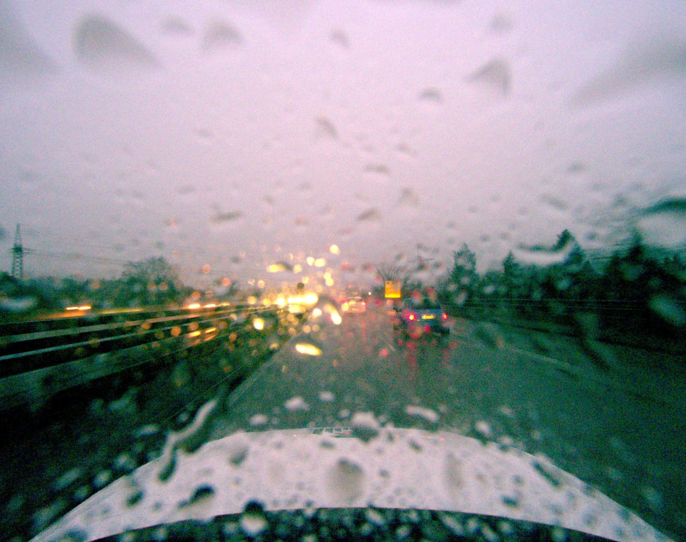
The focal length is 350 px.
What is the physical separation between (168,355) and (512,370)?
6.45 m

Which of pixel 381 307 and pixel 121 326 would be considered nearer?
pixel 121 326

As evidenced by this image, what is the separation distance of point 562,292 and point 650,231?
16.8 feet

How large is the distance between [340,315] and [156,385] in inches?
817

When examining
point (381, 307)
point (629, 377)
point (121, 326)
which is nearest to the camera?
point (629, 377)

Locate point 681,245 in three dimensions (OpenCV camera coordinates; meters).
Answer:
(18.91, -1.34, 20.20)

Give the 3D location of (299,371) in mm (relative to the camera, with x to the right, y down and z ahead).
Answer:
(-906, 2010, 7009)

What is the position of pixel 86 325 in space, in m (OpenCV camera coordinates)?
(-4.30, 0.90, 5.74)

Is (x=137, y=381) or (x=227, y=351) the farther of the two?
(x=227, y=351)

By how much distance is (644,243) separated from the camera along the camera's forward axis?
18.3 meters

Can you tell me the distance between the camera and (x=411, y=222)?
7002 cm

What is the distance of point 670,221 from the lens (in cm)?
1912

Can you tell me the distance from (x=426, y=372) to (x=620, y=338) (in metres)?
6.06

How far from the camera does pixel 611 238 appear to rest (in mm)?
18804

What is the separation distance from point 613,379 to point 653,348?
534 cm

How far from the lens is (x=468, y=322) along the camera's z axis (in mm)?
11584

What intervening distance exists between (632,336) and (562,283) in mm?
11005

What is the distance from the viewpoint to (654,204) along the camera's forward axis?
1912 centimetres

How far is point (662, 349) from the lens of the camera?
31.2 feet

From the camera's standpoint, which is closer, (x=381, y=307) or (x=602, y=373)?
(x=602, y=373)

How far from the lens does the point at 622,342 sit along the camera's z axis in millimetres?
10760

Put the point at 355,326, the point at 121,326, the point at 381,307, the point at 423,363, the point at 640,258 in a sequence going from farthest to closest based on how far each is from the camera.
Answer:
the point at 381,307 → the point at 355,326 → the point at 640,258 → the point at 423,363 → the point at 121,326

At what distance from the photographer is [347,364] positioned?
7798 mm
